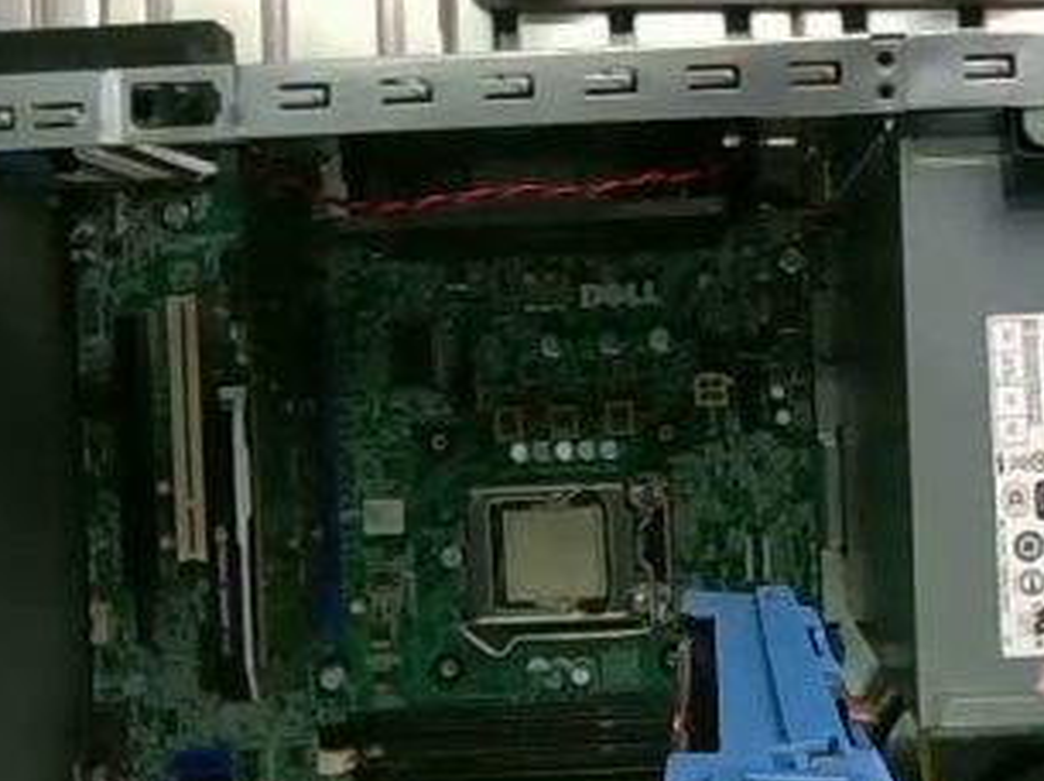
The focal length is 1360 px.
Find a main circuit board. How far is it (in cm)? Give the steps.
Pixel: (409, 477)
Edge pixels: (89, 545), (818, 521)
Apparent size = sqrt((818 - 89)^2 + (545 - 521)^2) = 729 px
Physical size ≈ 24.1 cm
Distance = focal length * physical size / apparent size = 1360 * 24.1 / 729 = 45.0 cm
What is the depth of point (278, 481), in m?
0.39
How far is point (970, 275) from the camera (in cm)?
30.5
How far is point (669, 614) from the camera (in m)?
0.45
